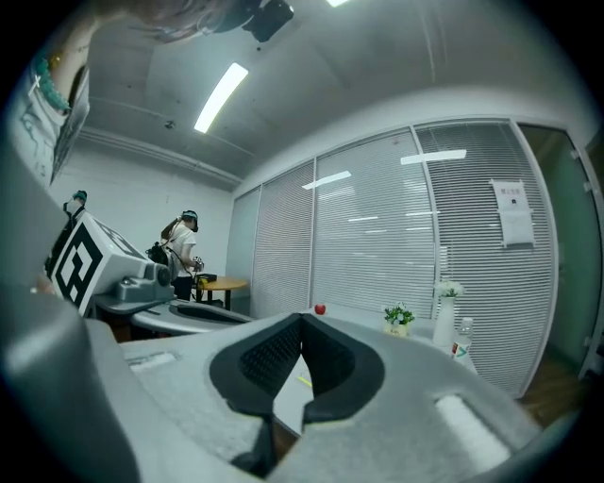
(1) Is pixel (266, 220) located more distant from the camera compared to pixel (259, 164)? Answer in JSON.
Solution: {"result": false}
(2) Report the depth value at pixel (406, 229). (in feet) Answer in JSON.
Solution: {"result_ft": 3.2}
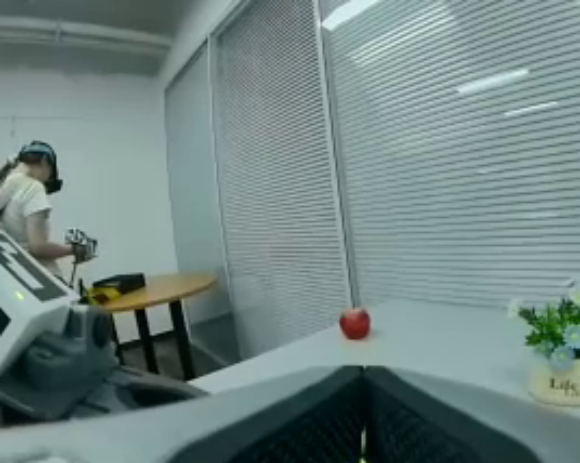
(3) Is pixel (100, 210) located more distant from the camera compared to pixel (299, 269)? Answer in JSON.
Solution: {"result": true}
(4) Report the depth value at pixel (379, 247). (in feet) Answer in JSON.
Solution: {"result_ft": 3.8}
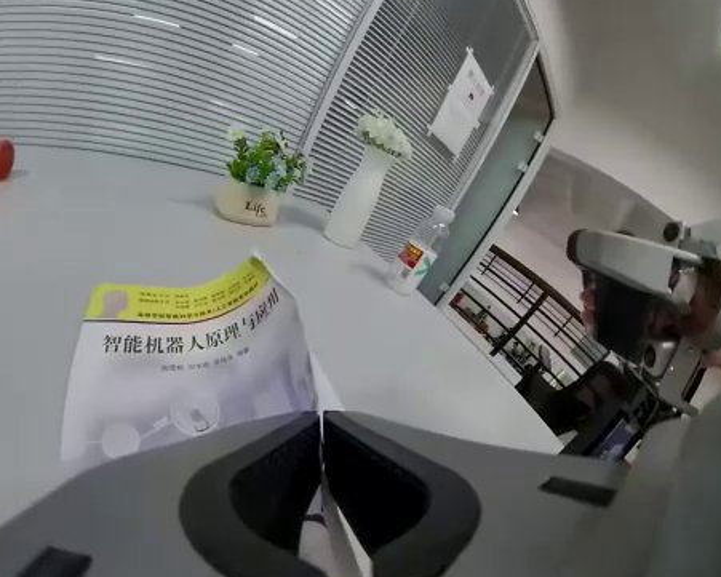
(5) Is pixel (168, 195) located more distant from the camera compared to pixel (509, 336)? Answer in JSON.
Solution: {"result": false}
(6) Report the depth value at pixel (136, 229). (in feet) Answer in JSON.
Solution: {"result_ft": 0.8}
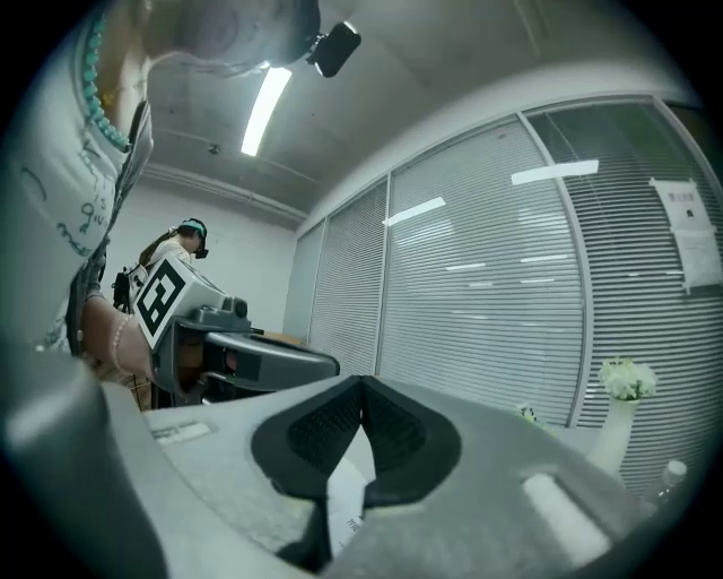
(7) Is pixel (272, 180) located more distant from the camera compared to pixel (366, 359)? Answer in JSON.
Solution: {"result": true}
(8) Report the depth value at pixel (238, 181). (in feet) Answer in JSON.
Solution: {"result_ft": 7.6}
